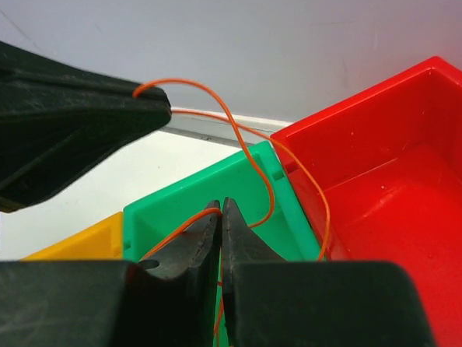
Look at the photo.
> Would the gripper have to move left or right to meet the adjoining yellow bin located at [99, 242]? Reply in plain English.
The lateral correction needed for the adjoining yellow bin is to the left.
> how far do I still have to push forward to be even with the adjoining yellow bin
[cm] Reply in plain English.
The adjoining yellow bin lies ahead of the gripper tips, along the gripper axis, by 2.6 cm.
